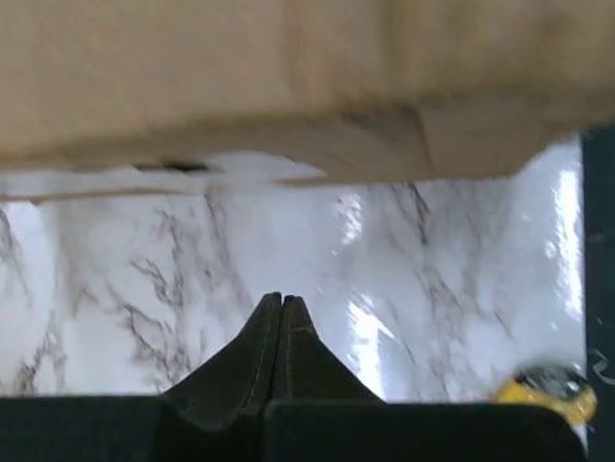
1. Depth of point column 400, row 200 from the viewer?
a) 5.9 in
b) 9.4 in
b) 9.4 in
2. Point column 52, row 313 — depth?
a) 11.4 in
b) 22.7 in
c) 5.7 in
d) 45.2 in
a) 11.4 in
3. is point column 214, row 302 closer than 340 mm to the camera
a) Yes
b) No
a) Yes
